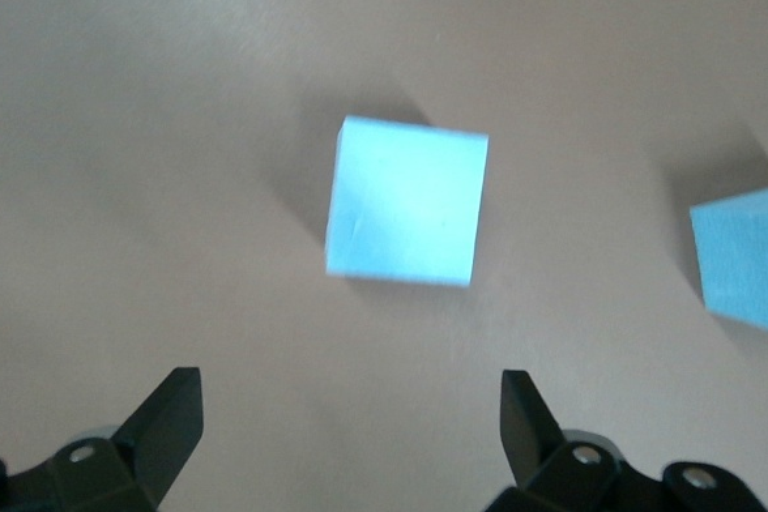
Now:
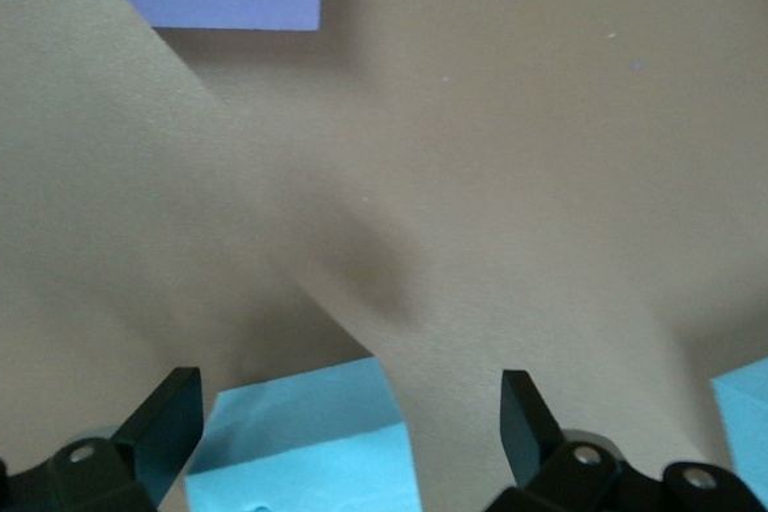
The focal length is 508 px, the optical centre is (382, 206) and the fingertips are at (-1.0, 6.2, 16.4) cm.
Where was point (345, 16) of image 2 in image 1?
out of view
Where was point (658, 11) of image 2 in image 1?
out of view
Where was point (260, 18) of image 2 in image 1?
out of view
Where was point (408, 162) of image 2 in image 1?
[469, 15]
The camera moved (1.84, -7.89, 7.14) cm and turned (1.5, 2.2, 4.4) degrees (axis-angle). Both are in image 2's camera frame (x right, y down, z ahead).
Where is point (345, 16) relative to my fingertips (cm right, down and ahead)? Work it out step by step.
Match in image 1: out of view, so can't triangulate
Estimated depth ≈ 19.1 cm
Right of the camera = (x − centre x) × depth / focal length = (345 − 382) × 19.1 / 508 = -1.4 cm
Down from the camera = (y − centre y) × depth / focal length = (16 − 206) × 19.1 / 508 = -7.1 cm
Offset = (right, down, depth) − fingertips = (-1.4, -7.1, 19.1) − (-1.0, 6.2, 16.4) = (-0.4, -13.3, 2.7) cm
Between the fingers? no
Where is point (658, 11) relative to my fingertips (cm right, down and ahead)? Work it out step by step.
Match in image 1: out of view, so can't triangulate
Estimated depth ≈ 21.0 cm
Right of the camera ≈ 11.5 cm
Down from the camera ≈ -8.2 cm
Offset = (right, down, depth) − fingertips = (11.5, -8.2, 21.0) − (-1.0, 6.2, 16.4) = (12.5, -14.4, 4.6) cm
Between the fingers? no
